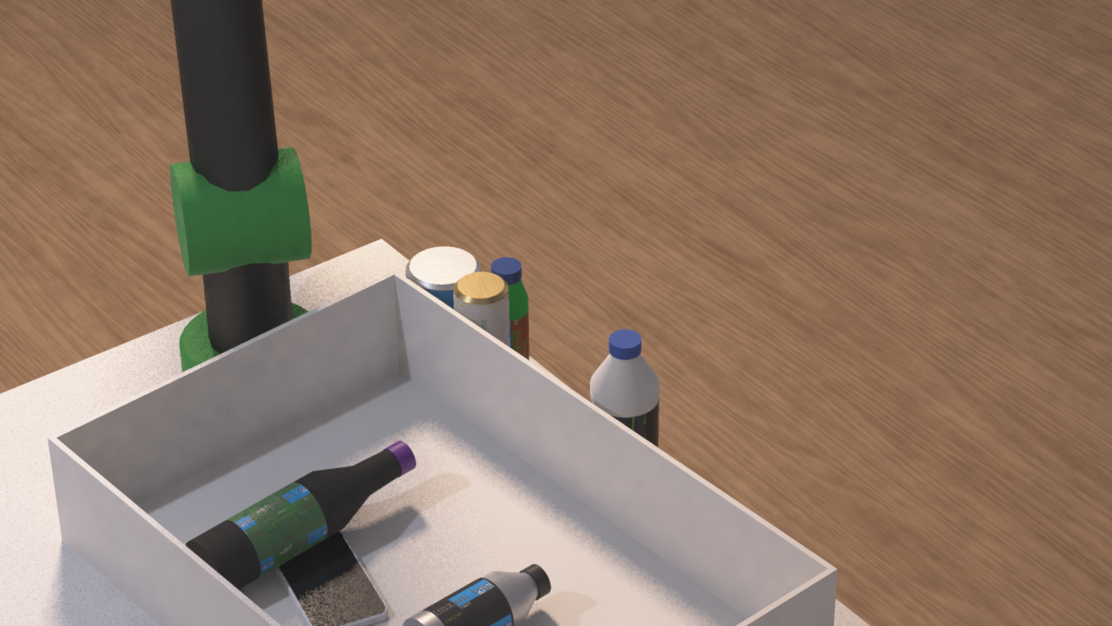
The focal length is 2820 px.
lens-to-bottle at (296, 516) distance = 2.53 m
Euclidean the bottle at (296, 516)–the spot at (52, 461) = 0.23 m
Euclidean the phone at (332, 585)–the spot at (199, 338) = 0.38 m
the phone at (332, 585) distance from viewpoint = 2.53 m
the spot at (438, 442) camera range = 2.72 m
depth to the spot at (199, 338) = 2.81 m
